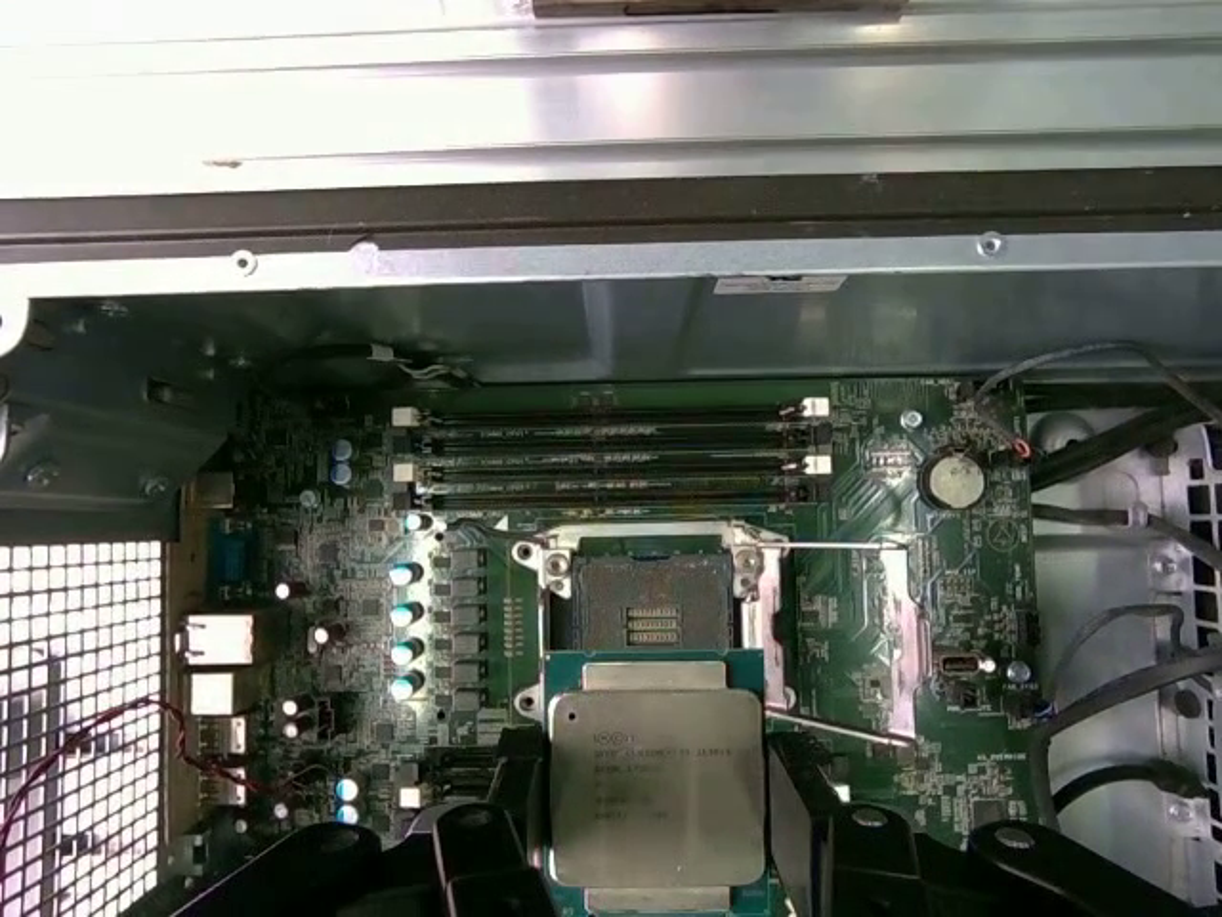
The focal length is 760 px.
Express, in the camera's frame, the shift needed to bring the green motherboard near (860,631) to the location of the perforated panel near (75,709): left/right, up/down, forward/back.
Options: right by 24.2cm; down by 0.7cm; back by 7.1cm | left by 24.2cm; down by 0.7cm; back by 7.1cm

left by 24.2cm; down by 0.7cm; back by 7.1cm

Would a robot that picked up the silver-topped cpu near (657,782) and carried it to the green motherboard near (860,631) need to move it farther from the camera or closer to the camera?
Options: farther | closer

farther

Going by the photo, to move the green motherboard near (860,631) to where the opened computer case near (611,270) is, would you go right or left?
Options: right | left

left

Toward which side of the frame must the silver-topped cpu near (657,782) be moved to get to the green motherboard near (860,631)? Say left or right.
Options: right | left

right

